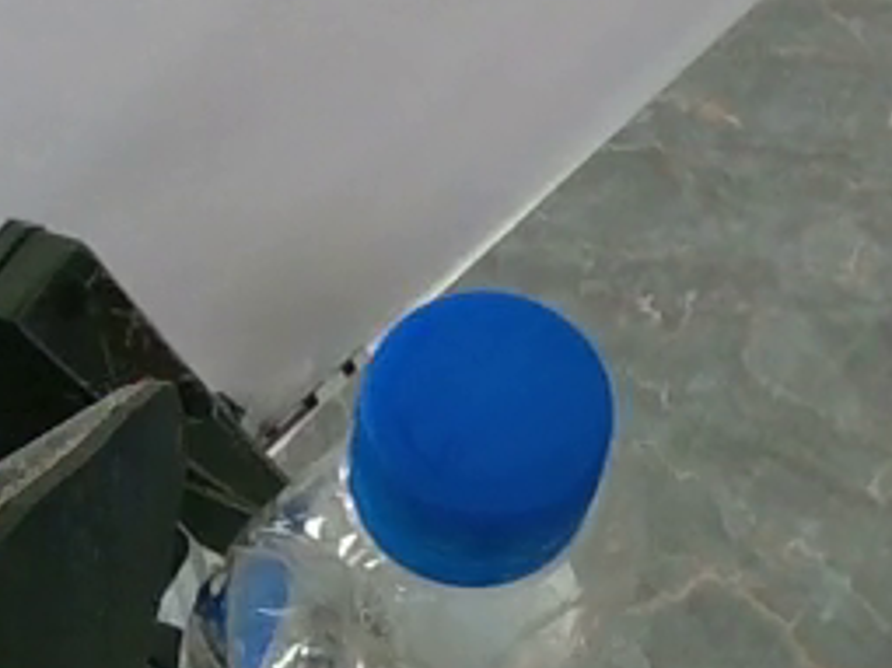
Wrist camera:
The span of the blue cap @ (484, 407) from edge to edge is 2.9 centimetres.
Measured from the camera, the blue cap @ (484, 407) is 15.7 centimetres away.
